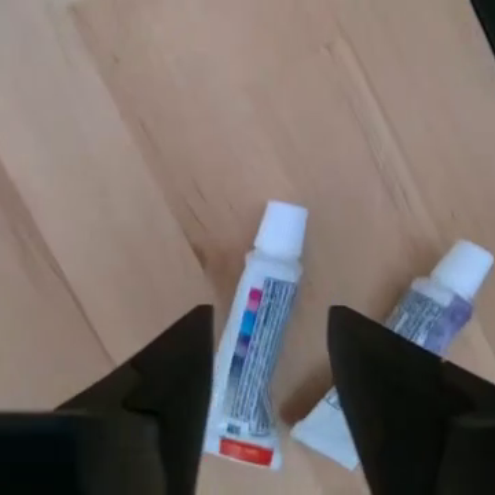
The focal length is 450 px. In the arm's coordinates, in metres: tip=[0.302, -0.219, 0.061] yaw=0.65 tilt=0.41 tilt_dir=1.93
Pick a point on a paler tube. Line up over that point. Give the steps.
Paler tube: pixel (433, 314)
Where the gripper would land: (247, 313)
Error right in the image: about 0.067 m
Error up in the image: about -0.002 m
Image right, in the arm's axes = (cos(yaw), sin(yaw)) = (cos(0.65), sin(0.65)) = (0.796, 0.605)
Image up, in the arm's axes = (-sin(yaw), cos(yaw)) = (-0.605, 0.796)
Move = error right * image right + error up * image up = 0.067 * (0.796, 0.605) + (-0.002) * (-0.605, 0.796) = (0.055, 0.039) m
Goal = tip + move = (0.302, -0.219) + (0.055, 0.039) = (0.357, -0.180) m
Length of the move = sqrt(0.055^2 + 0.039^2) = 0.067 m
Lined up to begin with (within 0.02 m)? 0.067 >= 0.02, so no
